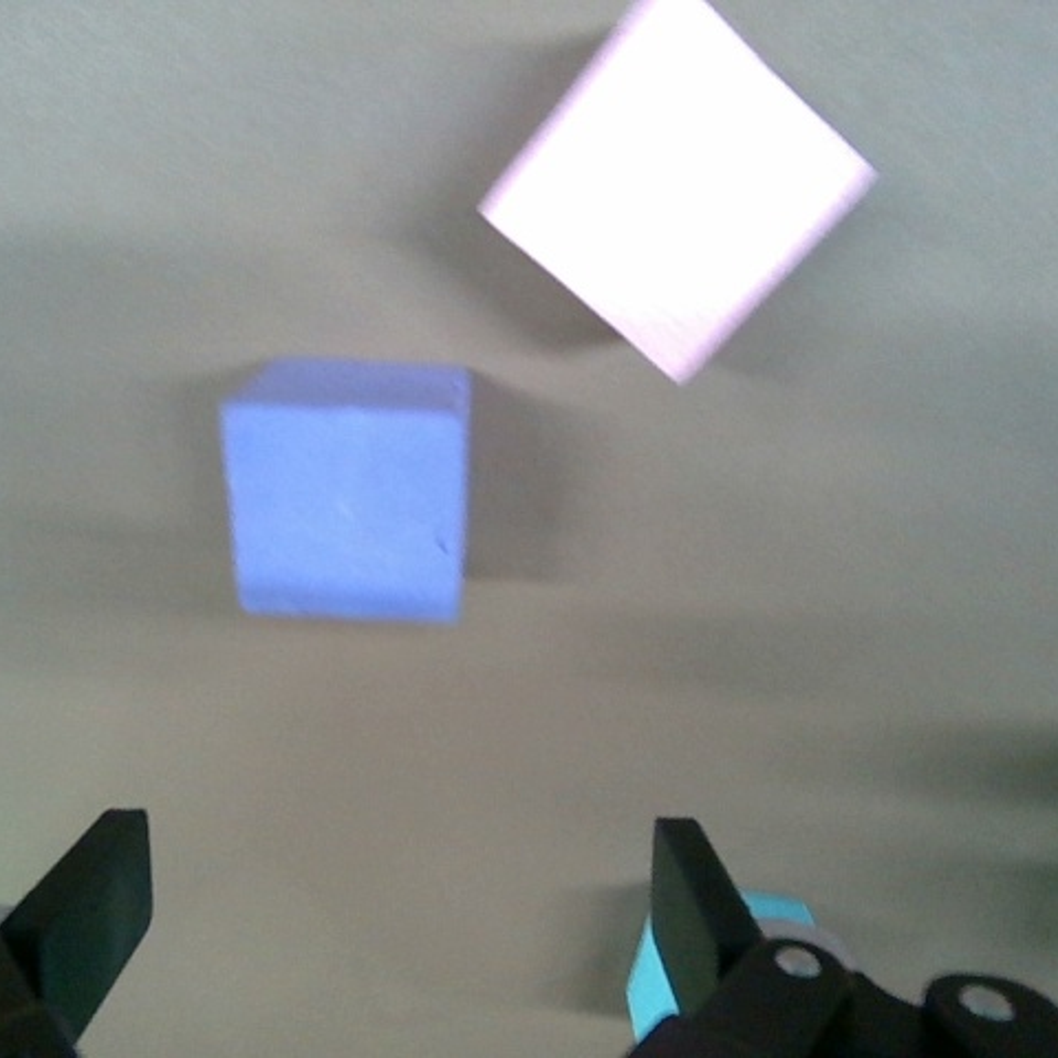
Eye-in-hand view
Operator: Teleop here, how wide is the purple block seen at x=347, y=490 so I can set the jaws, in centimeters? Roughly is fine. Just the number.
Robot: 6
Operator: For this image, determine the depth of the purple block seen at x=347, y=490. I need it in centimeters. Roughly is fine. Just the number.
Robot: 22
